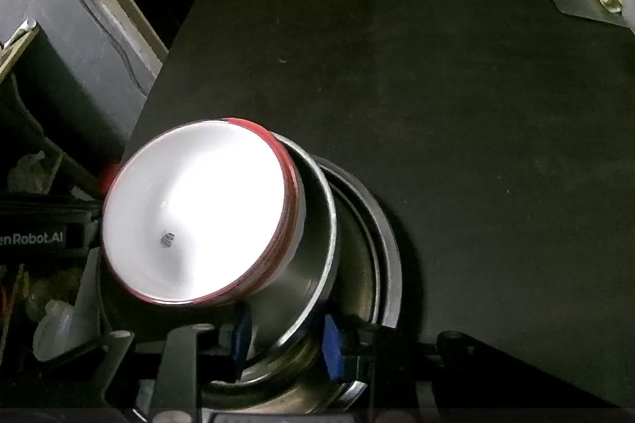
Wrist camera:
- how wide the white bowl seen at (195, 213) is? Report lengths in centimeters. Reply in plain English.
- 7.6 cm
